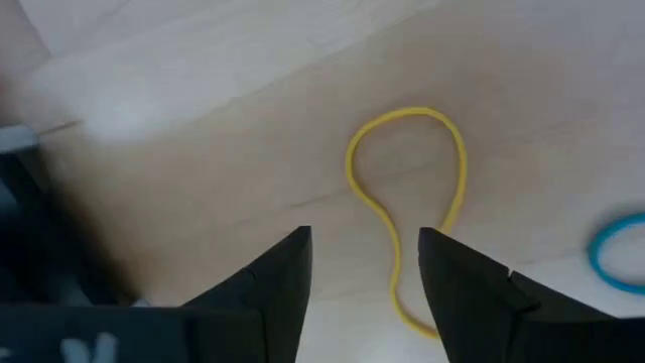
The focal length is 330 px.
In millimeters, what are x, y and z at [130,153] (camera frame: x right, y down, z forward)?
(-88, -14, 147)

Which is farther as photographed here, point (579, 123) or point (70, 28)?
point (70, 28)

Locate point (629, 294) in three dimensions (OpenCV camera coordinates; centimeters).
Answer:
(10.9, 3.9, 11.6)

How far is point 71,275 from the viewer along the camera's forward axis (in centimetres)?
16.0

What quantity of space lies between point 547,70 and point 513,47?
0.040 ft

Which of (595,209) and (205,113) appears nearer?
(595,209)

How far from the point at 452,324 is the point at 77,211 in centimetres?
18.6

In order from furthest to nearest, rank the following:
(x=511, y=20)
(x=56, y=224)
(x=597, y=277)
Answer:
(x=56, y=224)
(x=597, y=277)
(x=511, y=20)

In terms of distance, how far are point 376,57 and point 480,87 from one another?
34 mm

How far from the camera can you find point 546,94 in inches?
3.90

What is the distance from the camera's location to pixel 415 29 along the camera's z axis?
101 millimetres

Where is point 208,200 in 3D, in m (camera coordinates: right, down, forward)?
(-0.053, 0.007, 0.146)

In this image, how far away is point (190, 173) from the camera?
0.143m

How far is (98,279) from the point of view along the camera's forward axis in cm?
17.3

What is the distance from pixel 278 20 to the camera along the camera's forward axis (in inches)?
4.32

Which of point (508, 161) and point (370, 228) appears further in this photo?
point (370, 228)

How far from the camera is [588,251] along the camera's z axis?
0.373 feet

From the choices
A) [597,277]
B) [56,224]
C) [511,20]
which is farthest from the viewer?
[56,224]

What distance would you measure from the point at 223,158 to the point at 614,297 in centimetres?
15.8

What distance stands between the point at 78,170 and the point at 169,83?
75 millimetres

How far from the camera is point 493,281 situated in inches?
2.66

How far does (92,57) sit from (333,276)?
0.448ft

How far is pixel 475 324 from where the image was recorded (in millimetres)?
71
